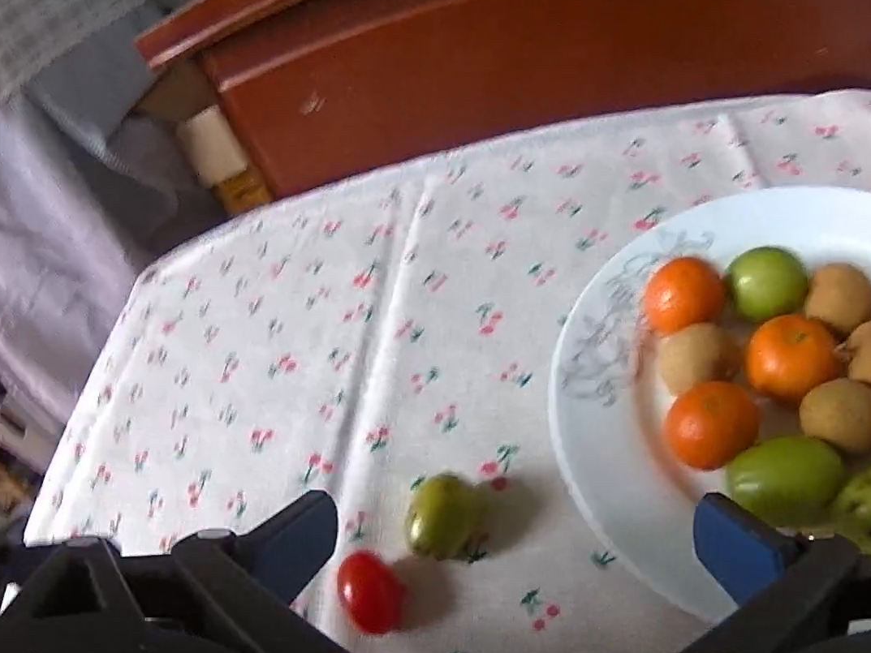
(1) In which direction, left or right, would the white round ceramic plate near x=832, y=226 need to slide to be horizontally centred in this wrist-camera image?
Solution: left
(2) The red cherry tomato near x=371, y=593 stays where it is. Does the brown wooden cabinet near x=548, y=32 need to be moved left or right to reach it?
Solution: left
(3) If a person carried the red cherry tomato near x=371, y=593 to the brown wooden cabinet near x=548, y=32, would they be moving it farther from the camera or closer to the camera?
Solution: farther
(4) With the lone green oval fruit near x=442, y=516 as the goal, is the required motion of the white round ceramic plate near x=832, y=226 to the left or to the right in the image?
Solution: left
